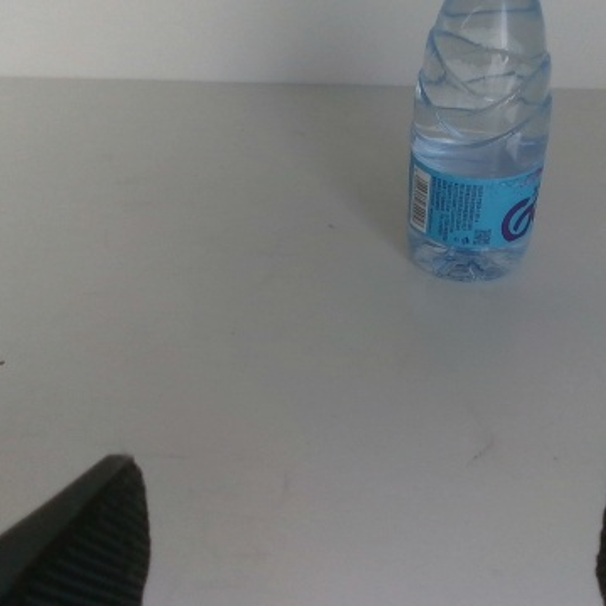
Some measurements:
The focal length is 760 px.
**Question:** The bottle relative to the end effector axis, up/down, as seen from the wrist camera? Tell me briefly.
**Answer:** 39 millimeters up in the tool frame.

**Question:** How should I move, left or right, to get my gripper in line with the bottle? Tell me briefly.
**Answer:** Right, no doubt.

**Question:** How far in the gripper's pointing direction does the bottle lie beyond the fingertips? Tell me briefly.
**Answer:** 244 millimeters from the fingertips.

